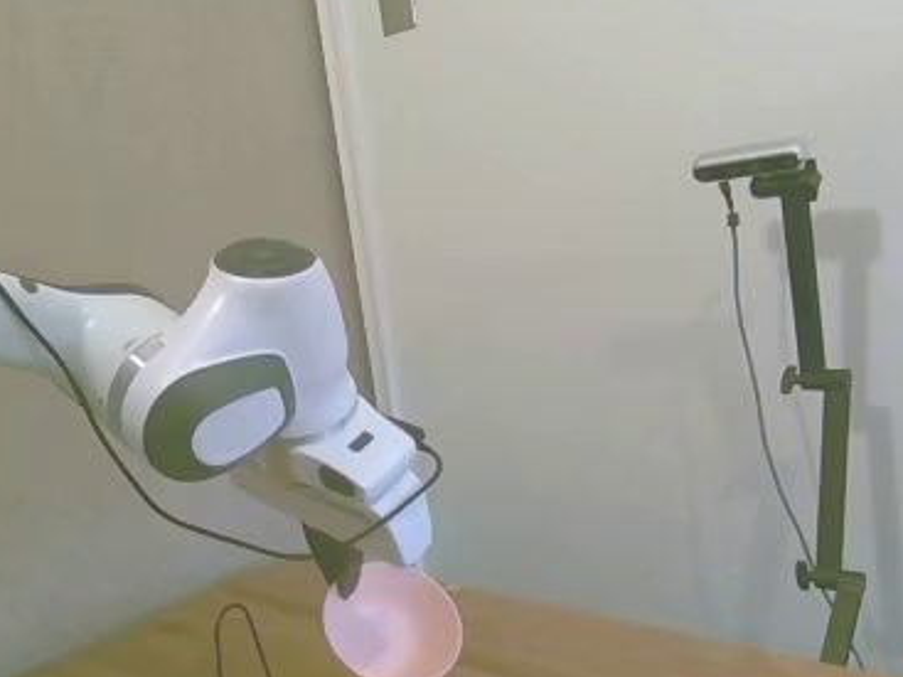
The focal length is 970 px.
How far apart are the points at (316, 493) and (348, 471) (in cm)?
8.2
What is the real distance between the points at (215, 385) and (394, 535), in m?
0.193
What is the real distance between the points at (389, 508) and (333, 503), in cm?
6.5
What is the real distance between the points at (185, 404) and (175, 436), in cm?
2.2
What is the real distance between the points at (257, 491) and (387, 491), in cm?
15.8
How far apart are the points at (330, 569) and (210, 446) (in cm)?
25.5
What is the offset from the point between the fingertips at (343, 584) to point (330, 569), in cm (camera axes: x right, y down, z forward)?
-0.8, -1.7, -2.7
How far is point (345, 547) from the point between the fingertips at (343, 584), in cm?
6.8
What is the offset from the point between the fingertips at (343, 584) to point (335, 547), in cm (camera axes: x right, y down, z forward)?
0.0, -4.0, -5.7
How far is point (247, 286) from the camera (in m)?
0.629
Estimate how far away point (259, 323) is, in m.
0.637
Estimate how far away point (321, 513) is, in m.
0.790
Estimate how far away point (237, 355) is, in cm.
63.4
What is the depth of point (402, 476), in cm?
74.0
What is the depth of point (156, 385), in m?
0.614
